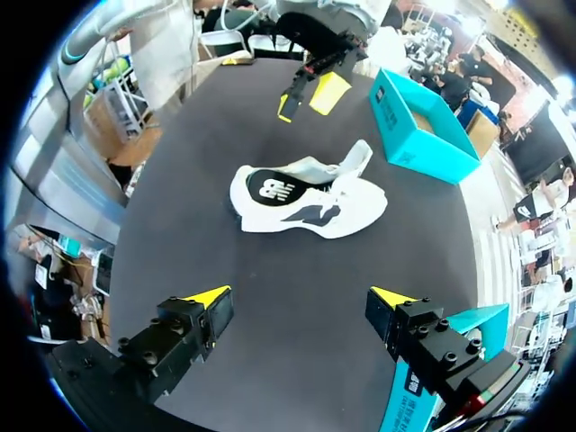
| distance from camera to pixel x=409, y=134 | 35.5 centimeters |
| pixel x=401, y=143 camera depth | 38.8 centimeters |
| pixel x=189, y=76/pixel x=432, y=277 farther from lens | Pixel x=189, y=76 |
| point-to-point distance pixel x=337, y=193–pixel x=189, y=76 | 103.6 centimeters |
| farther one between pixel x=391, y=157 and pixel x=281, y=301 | Pixel x=391, y=157 |
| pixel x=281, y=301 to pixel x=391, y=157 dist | 43.1 centimeters |
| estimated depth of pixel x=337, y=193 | 27.4 centimeters |
